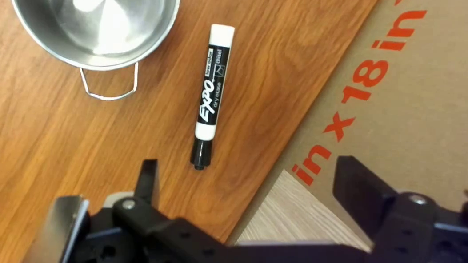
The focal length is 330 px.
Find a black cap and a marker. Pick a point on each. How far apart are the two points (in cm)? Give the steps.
Black cap: pixel (200, 159), depth ≈ 27.8 cm
Marker: pixel (222, 33), depth ≈ 24.0 cm
Difference across the image ≈ 9.8 cm
Depth difference = 27.8 − 24.0 = 3.8 cm
Distance = √(difference across the image² + depth difference²) = √(9.8² + 3.8²) = 10.5 cm
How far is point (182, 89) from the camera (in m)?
0.272
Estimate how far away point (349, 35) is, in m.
0.275
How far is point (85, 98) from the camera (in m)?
0.264
